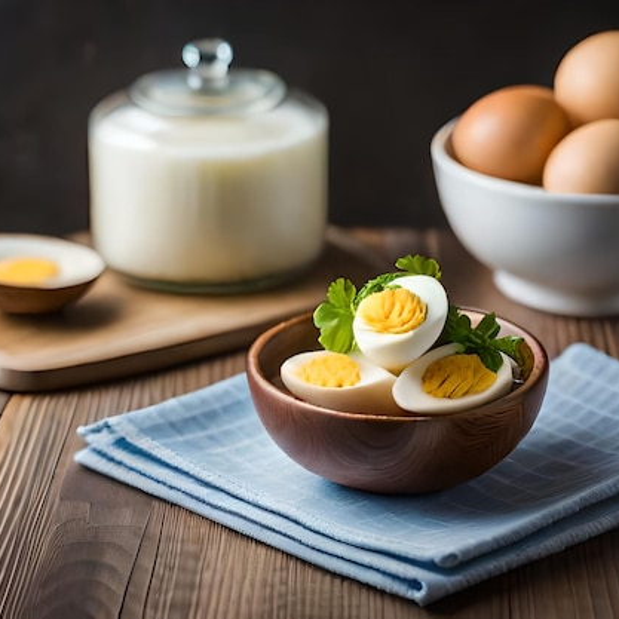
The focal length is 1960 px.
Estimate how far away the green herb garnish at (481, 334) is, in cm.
72.9
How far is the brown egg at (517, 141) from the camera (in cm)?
89.0
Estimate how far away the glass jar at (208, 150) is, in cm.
91.7
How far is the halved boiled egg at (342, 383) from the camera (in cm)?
71.8
